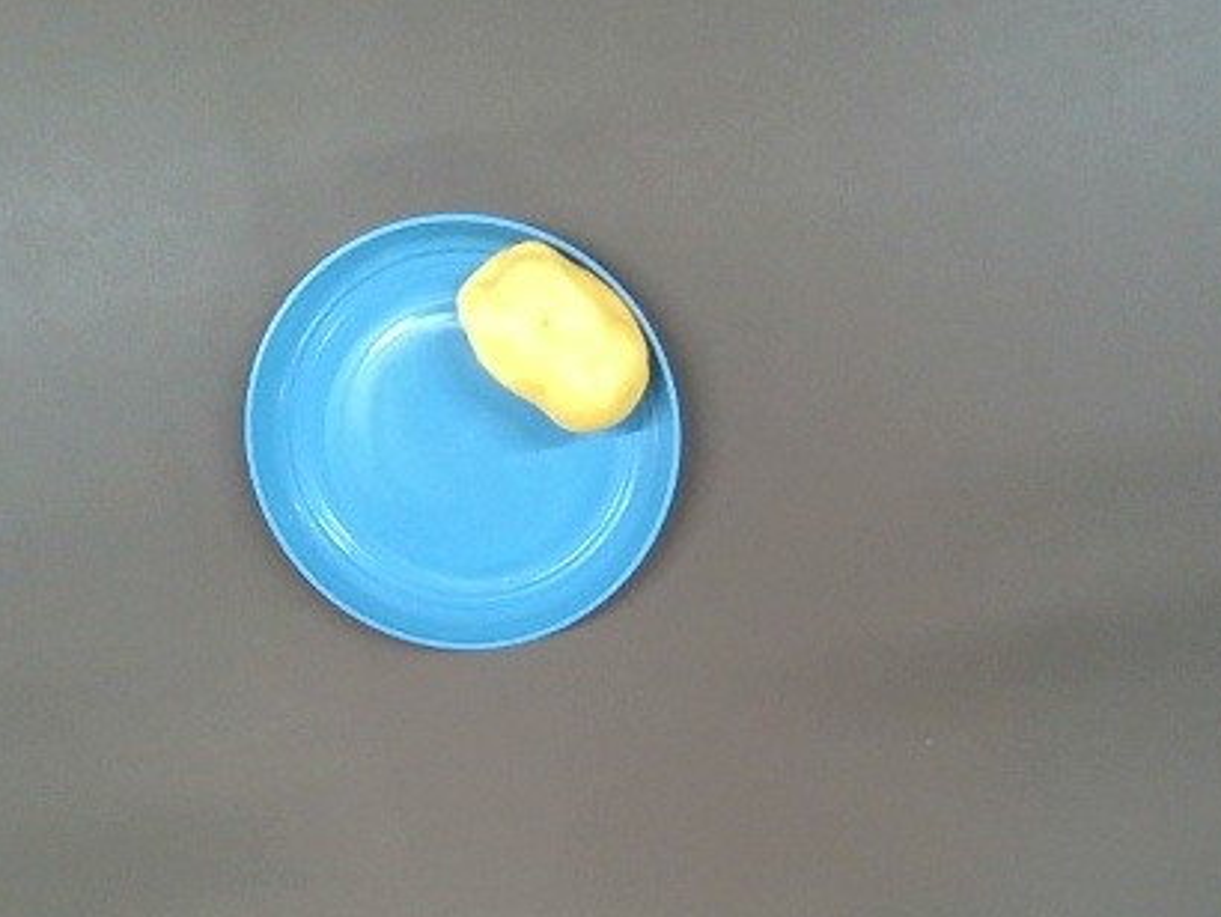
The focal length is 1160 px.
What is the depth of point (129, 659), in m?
0.579
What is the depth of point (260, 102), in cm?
51.5
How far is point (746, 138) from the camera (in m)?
0.518
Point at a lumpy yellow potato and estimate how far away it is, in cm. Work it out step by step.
Location: (546, 323)
Opposite edges: (485, 266), (630, 411)
Size in pixels = √((630 − 485)² + (411 − 266)²) = 205 px
True size ≈ 8.7 cm
Distance = focal length × true size / size in pixels = 1160 × 8.7 / 205 = 49.2 cm
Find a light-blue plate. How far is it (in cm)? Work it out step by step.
Location: (466, 525)
Opposite edges: (245, 431), (680, 431)
Size in pixels = 680 − 245 = 435 px
True size ≈ 20.3 cm
Distance = focal length × true size / size in pixels = 1160 × 20.3 / 435 = 54.1 cm
